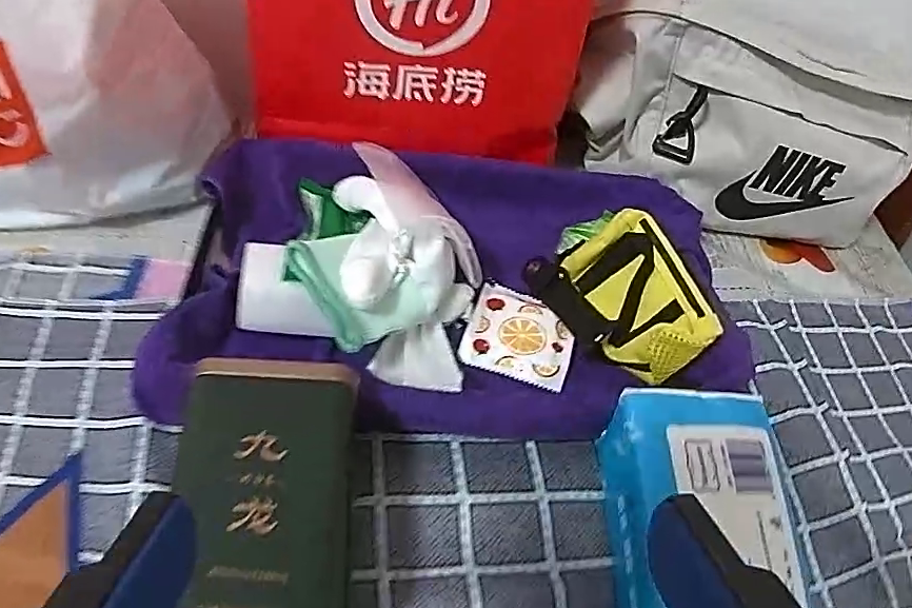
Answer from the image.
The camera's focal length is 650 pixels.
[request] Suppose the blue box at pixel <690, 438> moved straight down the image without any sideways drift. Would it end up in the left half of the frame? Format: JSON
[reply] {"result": "no"}
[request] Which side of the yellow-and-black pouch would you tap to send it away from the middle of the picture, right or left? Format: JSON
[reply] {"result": "left"}
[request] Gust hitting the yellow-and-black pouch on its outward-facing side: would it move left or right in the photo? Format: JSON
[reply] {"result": "left"}
